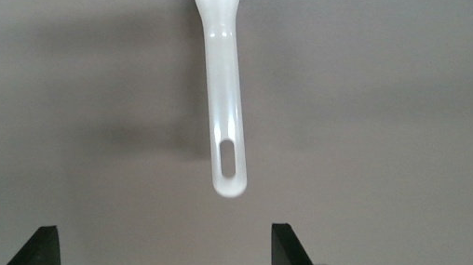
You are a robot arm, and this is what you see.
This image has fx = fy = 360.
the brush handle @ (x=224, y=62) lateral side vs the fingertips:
right
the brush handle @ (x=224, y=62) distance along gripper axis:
4.5 inches
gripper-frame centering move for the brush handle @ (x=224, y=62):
1.5 inches to the right and 2.9 inches up
